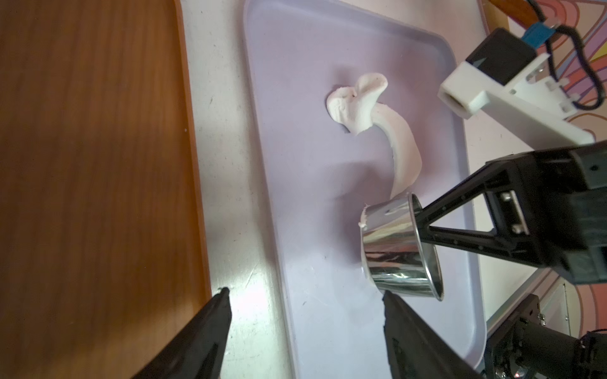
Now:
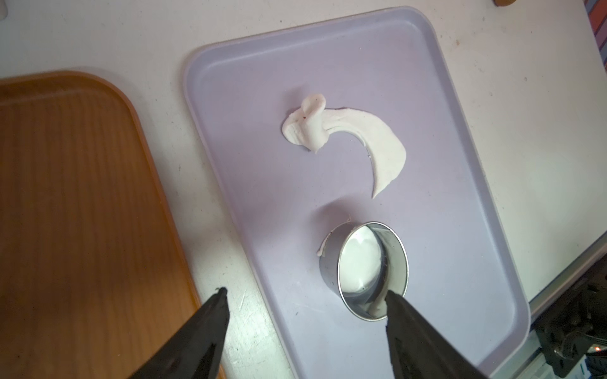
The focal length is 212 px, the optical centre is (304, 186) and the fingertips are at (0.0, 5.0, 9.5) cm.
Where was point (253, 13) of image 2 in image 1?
out of view
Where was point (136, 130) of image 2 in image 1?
[178, 37]
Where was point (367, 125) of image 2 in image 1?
[397, 127]
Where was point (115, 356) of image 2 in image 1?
[65, 323]
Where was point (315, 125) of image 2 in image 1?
[367, 106]
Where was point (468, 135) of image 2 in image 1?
[466, 166]
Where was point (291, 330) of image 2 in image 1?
[295, 322]
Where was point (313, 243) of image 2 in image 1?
[333, 230]
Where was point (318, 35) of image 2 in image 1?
[372, 26]
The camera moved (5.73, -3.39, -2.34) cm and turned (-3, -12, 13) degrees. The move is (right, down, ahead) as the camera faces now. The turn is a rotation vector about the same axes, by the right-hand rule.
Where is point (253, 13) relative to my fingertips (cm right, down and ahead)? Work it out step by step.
Same point in image 1: out of view, so can't triangulate
Depth: about 19.2 cm
Right of the camera: about -4.6 cm
Down from the camera: about -14.7 cm
Offset = (right, down, depth) - fingertips = (-4.6, -14.7, 19.2) - (0.0, 5.0, 9.5) = (-4.6, -19.7, 9.7) cm
Between the fingers? no
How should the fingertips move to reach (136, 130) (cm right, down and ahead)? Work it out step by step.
Same point in image 1: (178, 37)
Lens distortion: small
With the camera's turn undone = (178, 37) rotated by (3, 12, -13) degrees = (201, 63)
Parallax in y = 63 - 130 = -67 px
Pixels from centre = 63 - 186 = -123 px
Depth = (focal length * move down - pixels from centre * move ahead) / parallax = (212 * (-3.39) - (-123) * (-2.34)) / (-67) = (-718.68 - 287.82) / (-67) = -1006.5 / (-67) = 15.0 cm
Right of the camera: about -11.8 cm
Down from the camera: about -3.7 cm
Offset = (right, down, depth) - fingertips = (-11.8, -3.7, 15.0) - (0.0, 5.0, 9.5) = (-11.8, -8.7, 5.5) cm
Between the fingers? no
